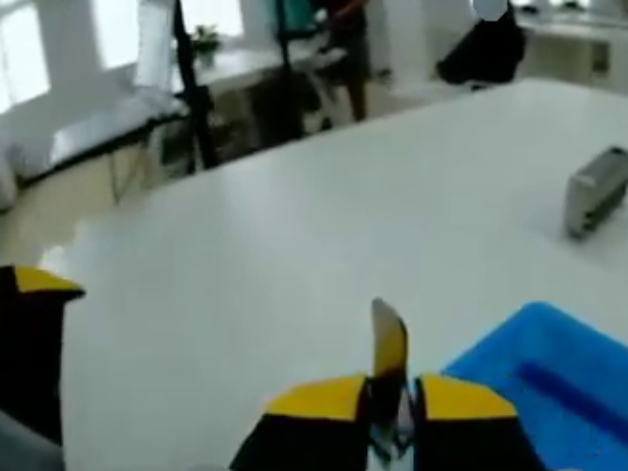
**How far is pixel (301, 27) from the blue container seen at (594, 424) in cm?**
176 cm

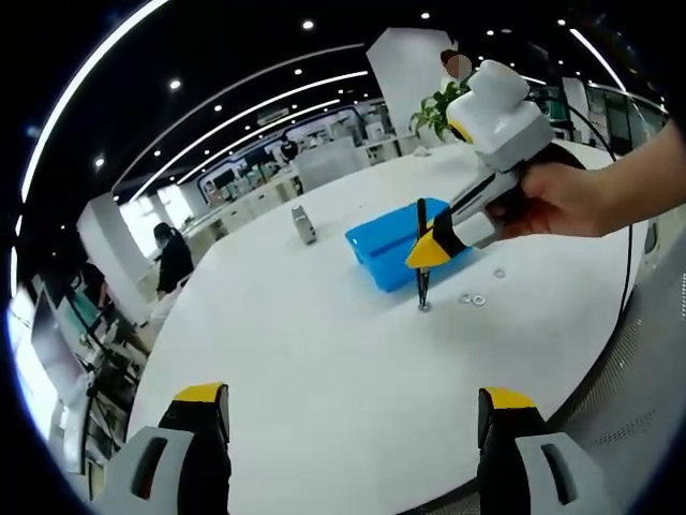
**How far is pixel (448, 216) from the tweezers seen at (423, 283) in cm?**
8 cm

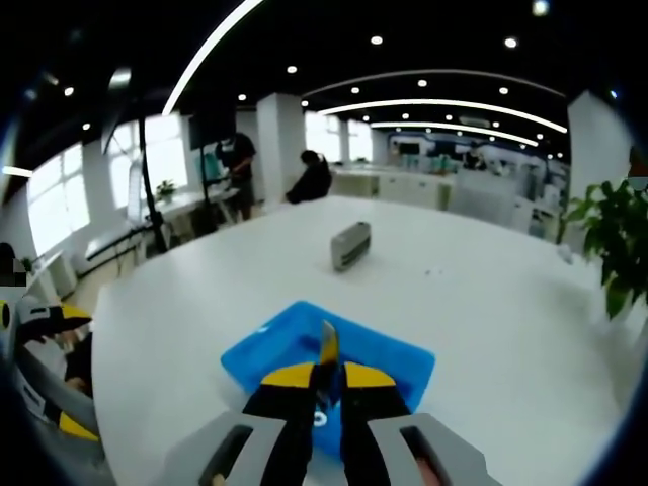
**How far is pixel (311, 131) from pixel (229, 415) in cm?**
549 cm

